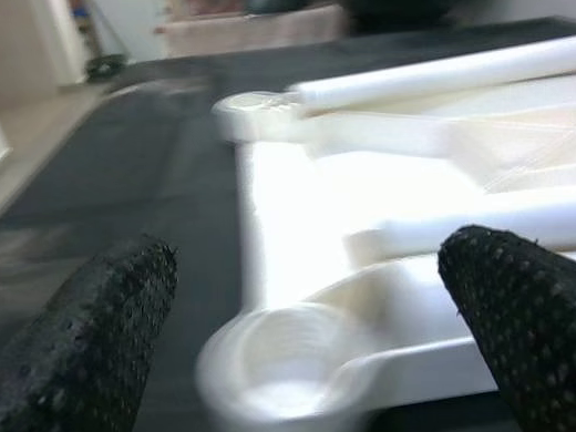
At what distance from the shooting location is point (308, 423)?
5.89 inches

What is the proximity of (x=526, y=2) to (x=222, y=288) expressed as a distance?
0.95 metres

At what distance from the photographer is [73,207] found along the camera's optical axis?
358mm

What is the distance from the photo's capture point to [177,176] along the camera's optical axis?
38.9cm

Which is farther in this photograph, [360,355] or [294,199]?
[294,199]

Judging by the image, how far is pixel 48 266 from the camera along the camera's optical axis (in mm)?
289

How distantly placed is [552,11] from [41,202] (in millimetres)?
928

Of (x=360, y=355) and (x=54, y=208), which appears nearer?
(x=360, y=355)

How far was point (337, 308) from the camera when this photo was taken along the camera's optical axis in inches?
7.15

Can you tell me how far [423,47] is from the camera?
0.74 meters

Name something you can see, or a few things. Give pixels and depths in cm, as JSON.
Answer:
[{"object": "round corner socket", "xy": [286, 372], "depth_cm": 16.4}]

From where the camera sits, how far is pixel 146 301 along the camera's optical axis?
8.3 cm

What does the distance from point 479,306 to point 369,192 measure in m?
0.24

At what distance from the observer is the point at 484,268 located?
3.41 inches

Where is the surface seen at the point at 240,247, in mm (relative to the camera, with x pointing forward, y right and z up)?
(289, -30, -20)

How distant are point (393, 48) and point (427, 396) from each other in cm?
69.5

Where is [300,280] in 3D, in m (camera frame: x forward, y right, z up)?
(0.220, 0.006, -0.031)

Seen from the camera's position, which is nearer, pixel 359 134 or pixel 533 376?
pixel 533 376
